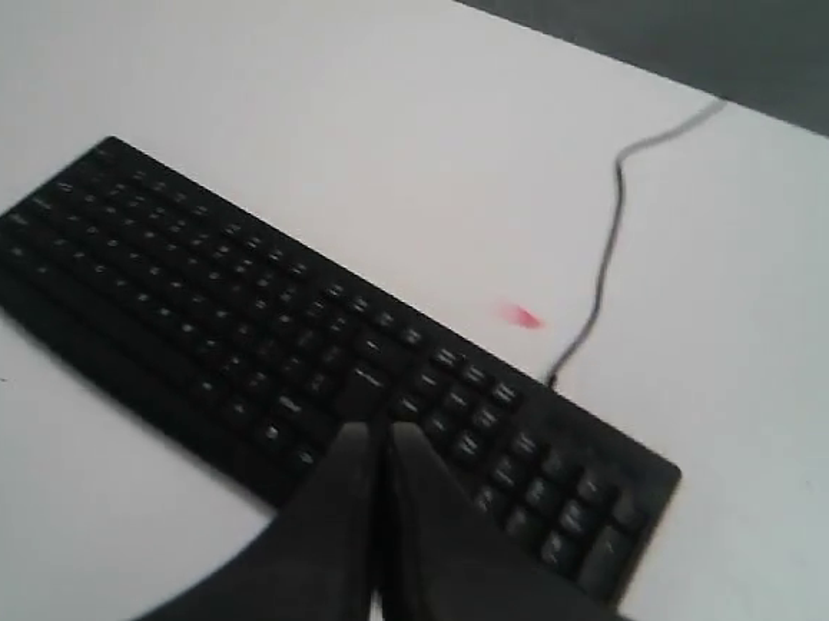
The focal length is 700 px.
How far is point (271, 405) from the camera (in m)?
0.385
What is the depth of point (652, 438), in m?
0.396
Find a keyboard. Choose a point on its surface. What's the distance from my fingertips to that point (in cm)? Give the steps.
Where the fingertips would meet: at (379, 514), depth ≈ 12.0 cm
Keyboard: at (232, 335), depth ≈ 41.2 cm
Forward = object depth - fingertip depth = 41.2 - 12.0 = 29.2 cm
Right of the fingertips ≈ -8.2 cm
Down from the fingertips ≈ -2.2 cm
Straight-line distance = √(forward² + right² + down²) = √(29.2² + (-8.2)² + (-2.2)²) = 30.4 cm
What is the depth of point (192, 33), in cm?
63.1
